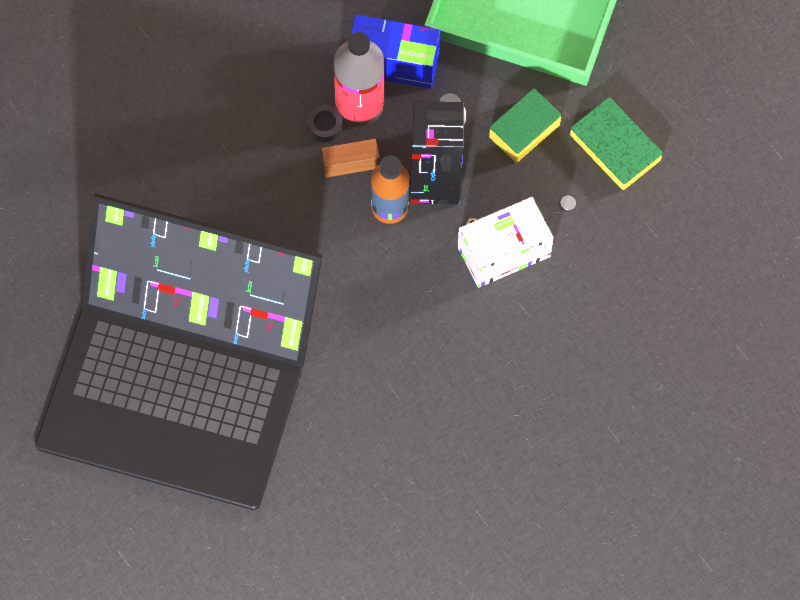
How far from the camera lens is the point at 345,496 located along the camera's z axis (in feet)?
13.126

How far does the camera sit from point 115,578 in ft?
12.984

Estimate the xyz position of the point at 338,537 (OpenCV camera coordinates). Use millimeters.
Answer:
(-83, 321, 3980)

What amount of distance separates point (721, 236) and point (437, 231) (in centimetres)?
40.0

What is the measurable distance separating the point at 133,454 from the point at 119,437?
0.103 ft

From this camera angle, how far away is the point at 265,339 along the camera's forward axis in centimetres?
403.7

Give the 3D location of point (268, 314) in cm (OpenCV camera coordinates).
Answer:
(-17.9, 2.0, 401.0)

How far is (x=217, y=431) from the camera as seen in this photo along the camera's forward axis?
4019mm

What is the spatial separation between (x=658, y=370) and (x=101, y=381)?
76.8 centimetres

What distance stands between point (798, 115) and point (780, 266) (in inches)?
9.23

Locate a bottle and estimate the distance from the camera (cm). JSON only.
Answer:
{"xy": [390, 190], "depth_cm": 404.0}

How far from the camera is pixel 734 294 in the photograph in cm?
410.9

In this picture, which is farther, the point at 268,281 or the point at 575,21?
the point at 575,21

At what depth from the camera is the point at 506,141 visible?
4.148m

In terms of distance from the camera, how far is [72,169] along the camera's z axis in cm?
416.7

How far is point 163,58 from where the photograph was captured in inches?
166.48
